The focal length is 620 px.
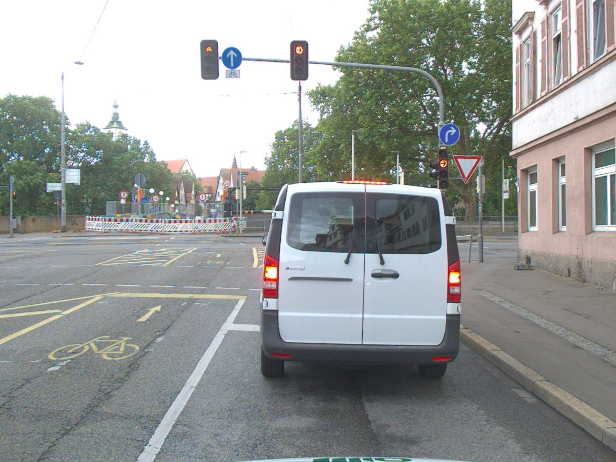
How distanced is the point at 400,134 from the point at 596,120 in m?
28.9

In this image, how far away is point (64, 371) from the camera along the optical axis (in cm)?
636

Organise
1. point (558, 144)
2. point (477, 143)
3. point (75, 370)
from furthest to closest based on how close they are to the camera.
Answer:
point (477, 143) → point (558, 144) → point (75, 370)

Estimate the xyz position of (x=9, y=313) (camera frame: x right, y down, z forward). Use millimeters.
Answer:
(-4615, 1214, 9808)

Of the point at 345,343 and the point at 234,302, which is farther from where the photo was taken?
the point at 234,302

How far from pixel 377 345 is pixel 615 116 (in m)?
9.37

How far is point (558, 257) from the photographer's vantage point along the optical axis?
51.5 ft

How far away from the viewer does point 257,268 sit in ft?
58.4

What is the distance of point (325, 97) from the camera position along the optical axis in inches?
1804

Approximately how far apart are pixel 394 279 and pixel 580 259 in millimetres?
10309

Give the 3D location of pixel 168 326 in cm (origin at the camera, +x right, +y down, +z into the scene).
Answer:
(-199, 130, 894)

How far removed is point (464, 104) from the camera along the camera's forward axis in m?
42.2

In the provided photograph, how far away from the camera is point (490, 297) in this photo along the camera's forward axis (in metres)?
11.9

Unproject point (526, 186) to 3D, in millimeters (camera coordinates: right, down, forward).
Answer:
(6693, -1308, 18817)

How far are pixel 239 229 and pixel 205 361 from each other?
40.7 m

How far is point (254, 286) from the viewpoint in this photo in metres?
13.7

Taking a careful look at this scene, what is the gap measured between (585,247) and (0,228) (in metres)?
42.4

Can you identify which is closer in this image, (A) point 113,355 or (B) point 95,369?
(B) point 95,369

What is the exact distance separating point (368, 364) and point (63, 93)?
46.0 meters

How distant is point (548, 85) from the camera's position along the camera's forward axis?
16.1 metres

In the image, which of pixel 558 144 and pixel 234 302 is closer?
pixel 234 302

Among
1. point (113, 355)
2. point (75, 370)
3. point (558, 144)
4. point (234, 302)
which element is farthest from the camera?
point (558, 144)

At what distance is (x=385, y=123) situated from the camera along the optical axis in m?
45.6
